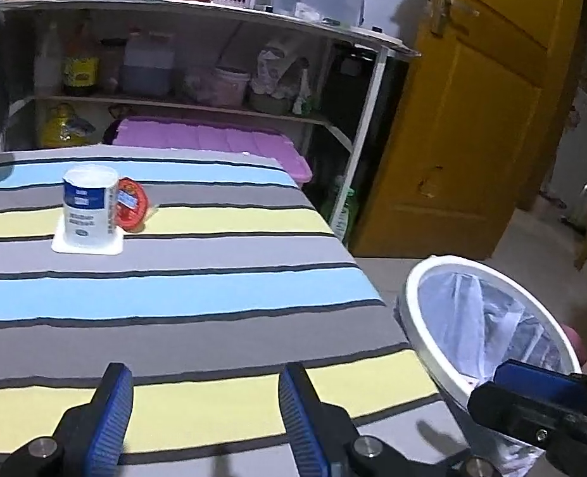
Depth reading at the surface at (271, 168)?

519 millimeters

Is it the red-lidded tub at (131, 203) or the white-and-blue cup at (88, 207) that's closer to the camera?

The white-and-blue cup

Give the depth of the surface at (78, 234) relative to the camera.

284 millimeters

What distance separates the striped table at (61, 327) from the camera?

221 millimeters

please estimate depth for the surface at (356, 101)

1260 millimeters

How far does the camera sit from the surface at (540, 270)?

1871 millimeters

